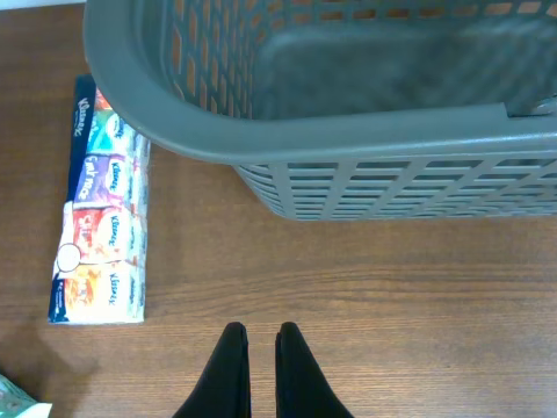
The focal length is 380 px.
Tell me if the spot at x=55, y=252 is beyond 50 cm from the camera. (yes/no)
Answer: No.
How far does the spot at x=251, y=322 lie from the point of view of this shot? Reply in plain English.
Answer: Looks like 38.2 cm.
the depth at the spot at x=194, y=243? Reply in plain English.
Answer: 40.9 cm from the camera.
How far does the spot at x=194, y=243 sit from the spot at x=55, y=252? Reply in plain English.
Answer: Looks like 15.7 cm.
The spot at x=23, y=309: more than 17 cm from the lens or not? (yes/no)
Answer: Yes.
How far is it from the spot at x=89, y=119 over to the spot at x=251, y=322? Reply in plain English.
Answer: roughly 26.8 cm
how far is it the spot at x=446, y=86 to the spot at x=251, y=52
Reply in plain English.
Answer: roughly 21.8 cm
